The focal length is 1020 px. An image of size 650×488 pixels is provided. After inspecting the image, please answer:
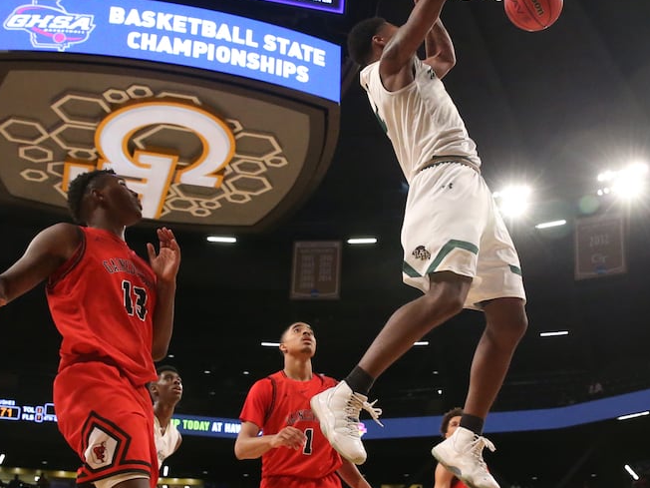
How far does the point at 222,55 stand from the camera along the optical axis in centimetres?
1298

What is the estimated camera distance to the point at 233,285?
92.9ft

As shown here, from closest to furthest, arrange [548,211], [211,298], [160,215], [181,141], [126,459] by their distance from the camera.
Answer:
[126,459], [181,141], [160,215], [548,211], [211,298]

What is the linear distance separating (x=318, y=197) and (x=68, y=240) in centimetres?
2291

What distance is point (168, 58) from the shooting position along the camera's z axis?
42.1ft

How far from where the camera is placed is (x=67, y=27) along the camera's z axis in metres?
12.7

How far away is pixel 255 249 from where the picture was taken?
28.1m

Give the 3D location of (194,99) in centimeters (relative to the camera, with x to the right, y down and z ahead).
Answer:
(-172, -193, 1395)

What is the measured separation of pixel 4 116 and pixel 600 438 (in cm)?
1911

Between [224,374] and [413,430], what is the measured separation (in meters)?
6.48

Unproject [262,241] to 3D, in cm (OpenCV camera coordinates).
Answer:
(-165, -7, 2789)

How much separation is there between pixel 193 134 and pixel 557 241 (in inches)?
527

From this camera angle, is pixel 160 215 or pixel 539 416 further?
pixel 539 416

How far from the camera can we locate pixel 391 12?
22447 millimetres

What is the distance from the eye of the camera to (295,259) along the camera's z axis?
24.1m

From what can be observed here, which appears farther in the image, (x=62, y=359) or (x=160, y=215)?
(x=160, y=215)

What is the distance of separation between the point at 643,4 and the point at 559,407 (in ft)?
35.5

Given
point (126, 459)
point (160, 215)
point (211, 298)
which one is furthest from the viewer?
point (211, 298)

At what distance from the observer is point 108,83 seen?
1358cm

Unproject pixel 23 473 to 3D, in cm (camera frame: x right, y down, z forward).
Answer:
(-913, 701, 3208)

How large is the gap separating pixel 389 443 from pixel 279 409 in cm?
2264

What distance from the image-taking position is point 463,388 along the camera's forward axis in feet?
94.3

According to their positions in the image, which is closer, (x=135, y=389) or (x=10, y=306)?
(x=135, y=389)
